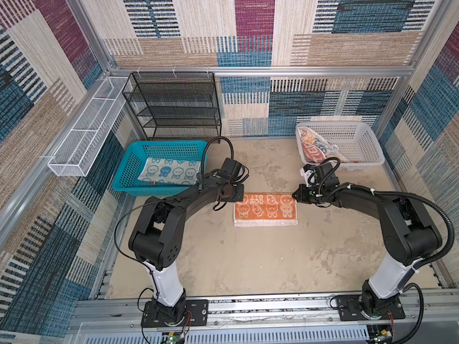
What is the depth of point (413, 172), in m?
0.998
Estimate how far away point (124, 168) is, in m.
1.004
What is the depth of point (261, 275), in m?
0.834
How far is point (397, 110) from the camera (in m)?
1.084
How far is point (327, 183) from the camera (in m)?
0.776
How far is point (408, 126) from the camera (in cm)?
101.6
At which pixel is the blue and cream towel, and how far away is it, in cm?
(160, 170), 108.8 cm
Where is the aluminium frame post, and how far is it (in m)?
(381, 129), 1.203 m
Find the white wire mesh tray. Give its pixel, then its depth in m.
(98, 116), 0.830 m
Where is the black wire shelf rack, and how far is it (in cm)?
(168, 105), 111.5 cm
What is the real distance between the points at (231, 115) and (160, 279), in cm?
79.1
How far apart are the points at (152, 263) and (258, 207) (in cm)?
53.1
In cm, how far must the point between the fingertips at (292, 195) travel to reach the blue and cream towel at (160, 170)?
59.8
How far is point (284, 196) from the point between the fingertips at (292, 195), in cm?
3.2
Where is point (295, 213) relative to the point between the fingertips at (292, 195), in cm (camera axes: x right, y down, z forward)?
0.7, 7.1, -0.9
